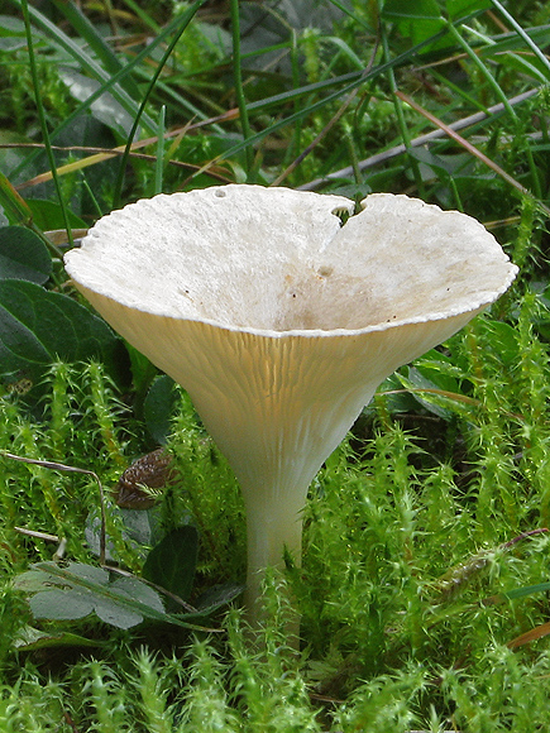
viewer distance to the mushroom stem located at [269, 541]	0.169 m.
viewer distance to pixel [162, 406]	0.204 m.
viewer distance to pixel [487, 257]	0.158 m.
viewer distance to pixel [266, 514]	0.168 m.
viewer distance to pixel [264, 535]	0.169 m.
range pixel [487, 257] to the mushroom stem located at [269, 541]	0.047 m.
